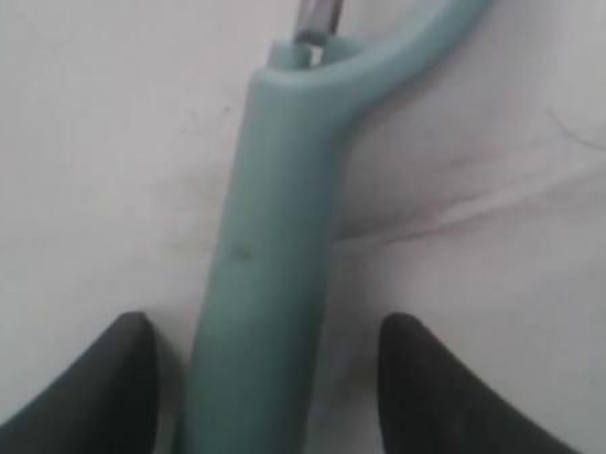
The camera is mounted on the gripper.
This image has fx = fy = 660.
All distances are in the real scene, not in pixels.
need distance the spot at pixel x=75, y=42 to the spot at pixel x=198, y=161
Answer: 2.7cm
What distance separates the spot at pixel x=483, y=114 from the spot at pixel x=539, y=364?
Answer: 4.9cm
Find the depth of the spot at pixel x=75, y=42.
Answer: 10.3cm
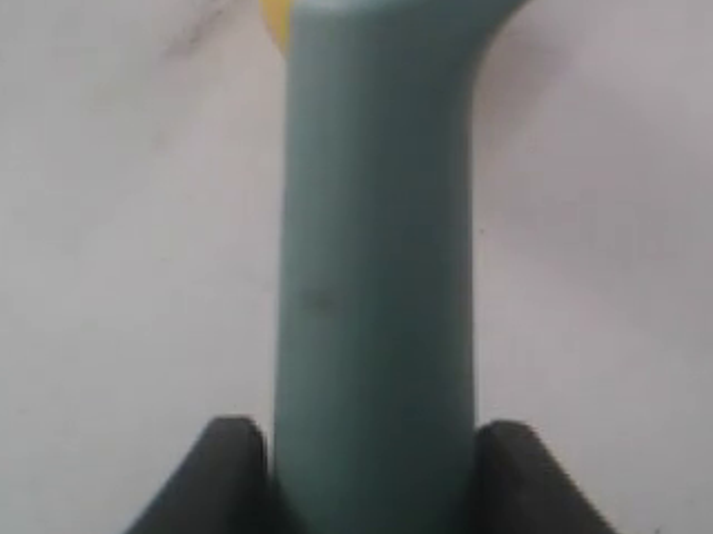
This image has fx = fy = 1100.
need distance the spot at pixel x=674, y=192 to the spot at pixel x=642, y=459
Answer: 7.9cm
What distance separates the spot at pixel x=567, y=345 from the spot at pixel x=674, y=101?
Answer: 8.0cm
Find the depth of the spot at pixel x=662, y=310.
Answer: 32.3cm
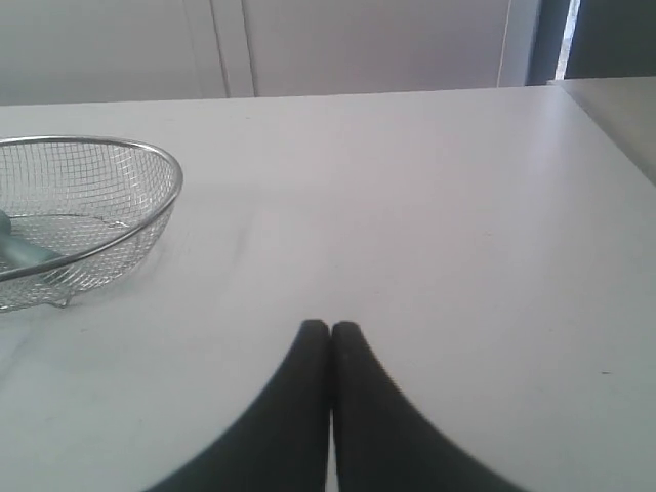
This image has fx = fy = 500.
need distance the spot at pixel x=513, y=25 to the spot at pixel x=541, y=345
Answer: 94.6cm
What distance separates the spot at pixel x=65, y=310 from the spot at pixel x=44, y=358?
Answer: 4.6cm
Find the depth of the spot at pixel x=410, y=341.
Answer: 33.6cm
